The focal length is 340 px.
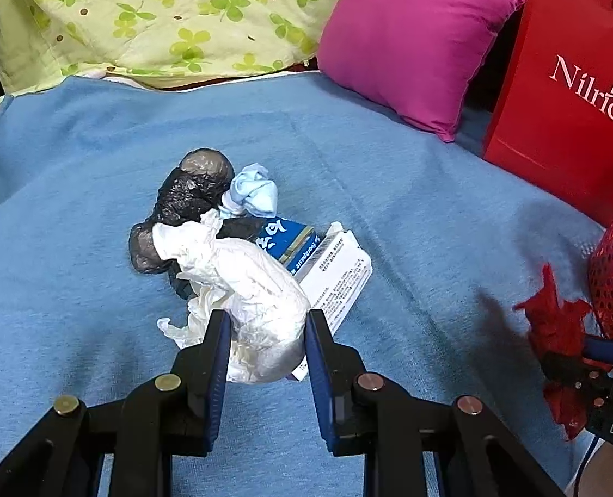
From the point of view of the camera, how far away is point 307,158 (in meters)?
0.378

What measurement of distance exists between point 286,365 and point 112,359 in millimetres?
157

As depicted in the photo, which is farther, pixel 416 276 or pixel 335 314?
pixel 416 276

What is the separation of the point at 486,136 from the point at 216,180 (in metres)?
0.392

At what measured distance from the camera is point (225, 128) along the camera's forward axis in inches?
16.86

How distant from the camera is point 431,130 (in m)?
0.454

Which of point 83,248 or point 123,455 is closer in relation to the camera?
point 123,455

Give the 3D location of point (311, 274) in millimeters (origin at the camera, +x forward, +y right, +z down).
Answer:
(213, 3, 17)

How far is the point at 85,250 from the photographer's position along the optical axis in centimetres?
26.8

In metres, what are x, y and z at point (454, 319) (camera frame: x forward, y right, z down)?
(0.238, 0.116, 0.055)

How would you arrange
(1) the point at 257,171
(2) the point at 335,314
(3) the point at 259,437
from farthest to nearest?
(1) the point at 257,171, (2) the point at 335,314, (3) the point at 259,437

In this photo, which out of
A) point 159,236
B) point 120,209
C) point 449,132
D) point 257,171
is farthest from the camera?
point 449,132

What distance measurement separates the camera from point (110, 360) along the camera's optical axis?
0.656 ft

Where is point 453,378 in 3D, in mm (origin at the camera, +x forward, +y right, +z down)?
(204, 104, 90)

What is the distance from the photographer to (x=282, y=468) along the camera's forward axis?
6.48 inches

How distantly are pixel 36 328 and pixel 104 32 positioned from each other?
677 millimetres

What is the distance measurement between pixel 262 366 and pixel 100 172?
372 millimetres

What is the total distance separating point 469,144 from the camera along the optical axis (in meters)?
0.449

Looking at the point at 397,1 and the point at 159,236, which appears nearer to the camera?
the point at 159,236

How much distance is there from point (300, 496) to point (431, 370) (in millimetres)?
119

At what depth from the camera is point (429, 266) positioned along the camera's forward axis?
27.3 centimetres

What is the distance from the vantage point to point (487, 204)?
1.136ft

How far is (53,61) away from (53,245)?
2.341 ft
